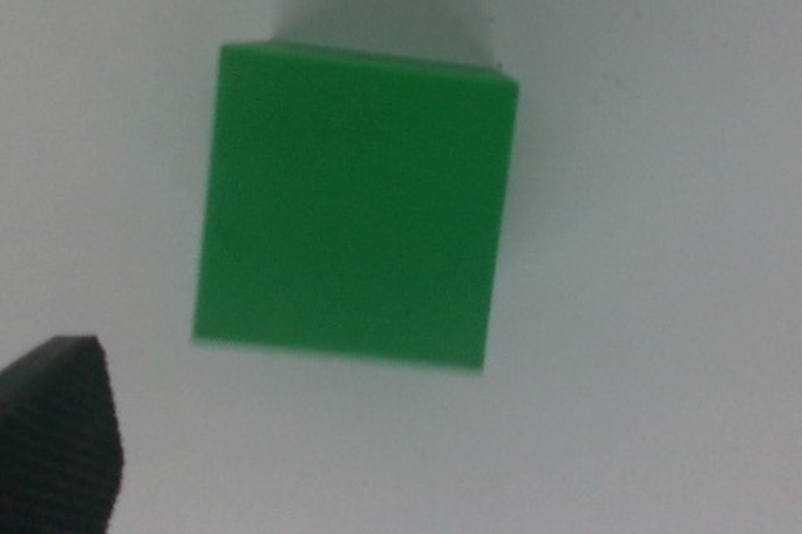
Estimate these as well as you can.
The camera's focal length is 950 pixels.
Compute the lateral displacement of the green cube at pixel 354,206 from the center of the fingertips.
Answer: 0.8 inches left
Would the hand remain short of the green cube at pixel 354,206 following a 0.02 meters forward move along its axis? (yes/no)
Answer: Yes
